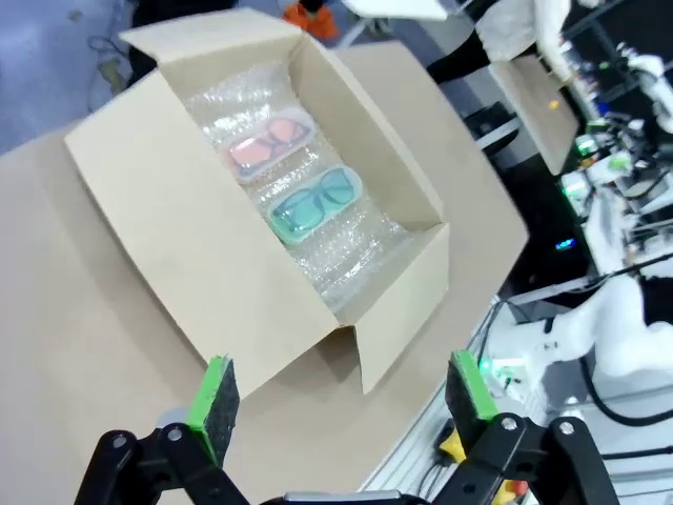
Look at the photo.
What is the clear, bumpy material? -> It looks like bubble wrap.
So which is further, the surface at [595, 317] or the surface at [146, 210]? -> surface at [595, 317]
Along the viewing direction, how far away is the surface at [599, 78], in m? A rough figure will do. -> 3.21
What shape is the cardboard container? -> It is a rectangular box with its flaps open.
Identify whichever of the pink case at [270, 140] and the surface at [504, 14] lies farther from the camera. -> surface at [504, 14]
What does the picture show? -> A black gripper with green-edged fingertips faces an open cardboard box on a table, with bubble wrap and two glasses-shaped items inside, and robotic equipment in the background.
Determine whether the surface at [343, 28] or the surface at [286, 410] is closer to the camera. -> surface at [286, 410]
